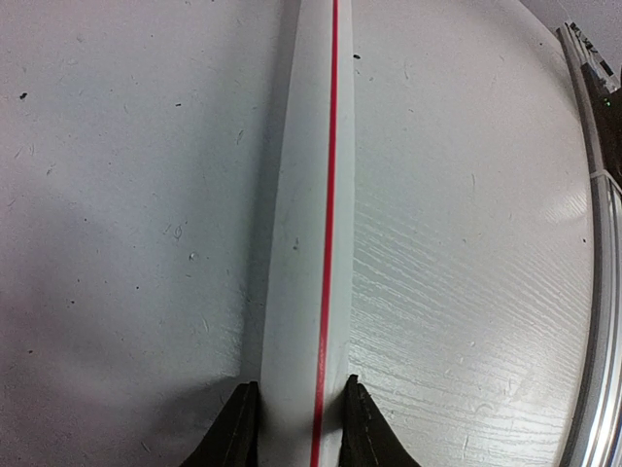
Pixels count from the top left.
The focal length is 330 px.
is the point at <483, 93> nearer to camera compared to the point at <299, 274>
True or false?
false
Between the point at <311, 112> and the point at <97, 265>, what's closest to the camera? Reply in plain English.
In this photo, of the point at <311, 112> and the point at <97, 265>, the one closer to the camera is the point at <97, 265>.
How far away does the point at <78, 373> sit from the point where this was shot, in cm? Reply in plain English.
The point at <78, 373> appears at a camera distance of 7.7 centimeters.
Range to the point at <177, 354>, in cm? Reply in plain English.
Relative to the camera, the point at <177, 354> sits at a depth of 9.0 centimeters.
